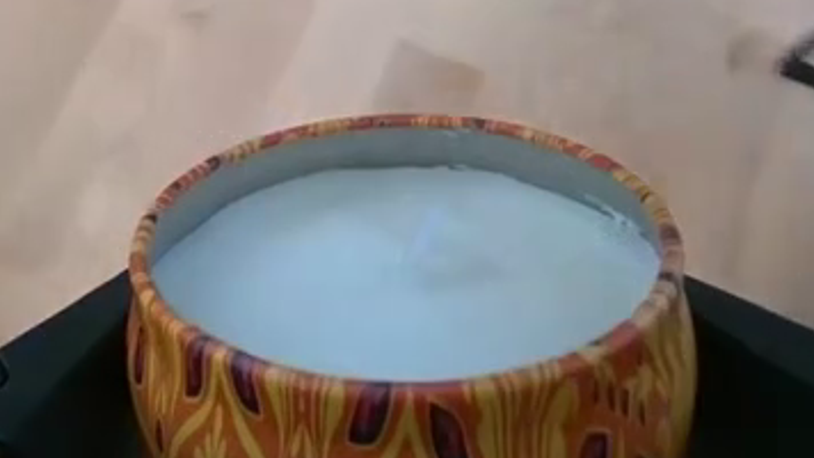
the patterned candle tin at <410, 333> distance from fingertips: 3 centimeters.
